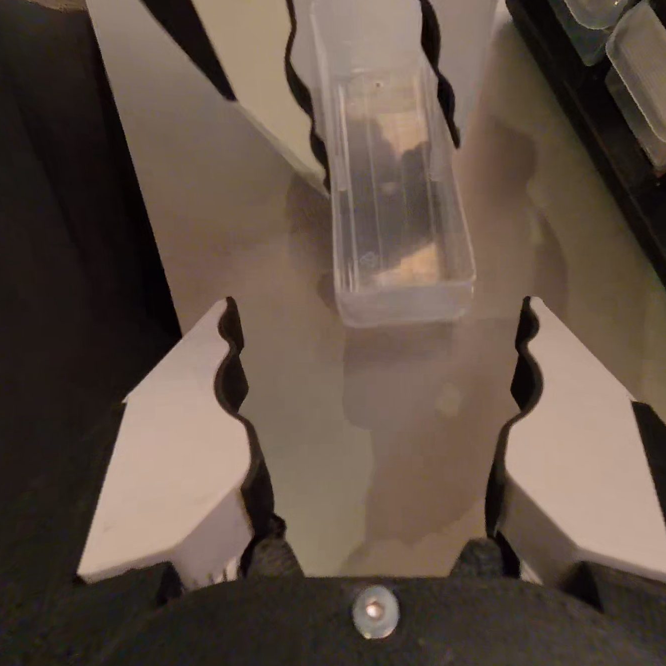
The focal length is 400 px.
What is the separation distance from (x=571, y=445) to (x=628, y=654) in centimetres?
3.5

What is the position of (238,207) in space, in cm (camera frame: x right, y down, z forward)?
(-4.8, -6.7, 22.1)

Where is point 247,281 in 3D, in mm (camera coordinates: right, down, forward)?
(-42, -27, 213)

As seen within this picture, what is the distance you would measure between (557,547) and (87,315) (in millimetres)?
235

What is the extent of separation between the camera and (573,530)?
0.191 ft

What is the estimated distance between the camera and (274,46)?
0.126 m

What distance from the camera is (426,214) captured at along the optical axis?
0.634 feet

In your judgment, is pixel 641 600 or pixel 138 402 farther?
pixel 138 402

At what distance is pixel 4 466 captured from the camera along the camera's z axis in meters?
0.216

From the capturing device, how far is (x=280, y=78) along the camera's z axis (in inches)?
5.28

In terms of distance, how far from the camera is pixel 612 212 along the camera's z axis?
0.184m

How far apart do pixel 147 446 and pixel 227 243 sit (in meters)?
0.156

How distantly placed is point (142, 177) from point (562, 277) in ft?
0.745

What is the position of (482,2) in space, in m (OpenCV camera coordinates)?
(0.047, -0.102, 0.119)

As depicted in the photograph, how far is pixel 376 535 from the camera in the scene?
0.180 metres

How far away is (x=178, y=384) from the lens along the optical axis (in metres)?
0.094

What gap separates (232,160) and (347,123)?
0.066 m

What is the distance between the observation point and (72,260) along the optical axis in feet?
0.765
